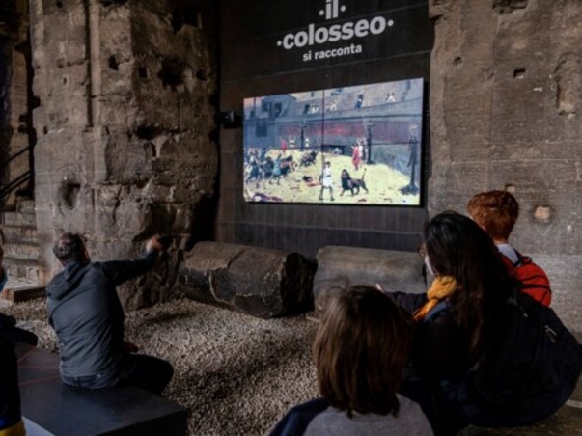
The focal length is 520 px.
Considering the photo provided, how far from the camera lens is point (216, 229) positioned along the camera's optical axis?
648 centimetres

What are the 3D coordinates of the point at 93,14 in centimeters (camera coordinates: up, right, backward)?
(215, -209, -546)

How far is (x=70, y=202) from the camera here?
232 inches

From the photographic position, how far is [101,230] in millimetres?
5561

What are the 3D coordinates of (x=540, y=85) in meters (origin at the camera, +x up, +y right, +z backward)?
(0.89, 1.66, -3.57)

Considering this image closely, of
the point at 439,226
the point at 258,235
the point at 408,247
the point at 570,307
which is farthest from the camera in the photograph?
the point at 258,235

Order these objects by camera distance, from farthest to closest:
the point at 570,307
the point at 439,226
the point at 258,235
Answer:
the point at 258,235 > the point at 570,307 > the point at 439,226

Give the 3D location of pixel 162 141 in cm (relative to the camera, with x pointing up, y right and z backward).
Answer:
(86, -144, -583)

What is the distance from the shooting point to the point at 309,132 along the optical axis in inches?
213

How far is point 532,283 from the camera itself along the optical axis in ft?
6.86

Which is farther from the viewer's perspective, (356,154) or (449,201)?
(356,154)

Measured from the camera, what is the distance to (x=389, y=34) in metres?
4.92

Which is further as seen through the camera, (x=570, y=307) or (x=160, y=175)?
(x=160, y=175)

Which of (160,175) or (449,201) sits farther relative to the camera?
(160,175)

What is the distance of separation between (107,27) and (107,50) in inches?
9.5

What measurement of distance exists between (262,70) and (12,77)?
5.24m

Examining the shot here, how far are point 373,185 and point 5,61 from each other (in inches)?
278

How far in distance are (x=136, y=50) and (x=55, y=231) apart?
2.29 metres

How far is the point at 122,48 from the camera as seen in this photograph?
215 inches

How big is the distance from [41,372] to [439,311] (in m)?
2.24

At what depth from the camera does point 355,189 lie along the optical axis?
511cm

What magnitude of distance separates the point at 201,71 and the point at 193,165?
111 centimetres

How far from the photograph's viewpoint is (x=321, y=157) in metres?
5.32
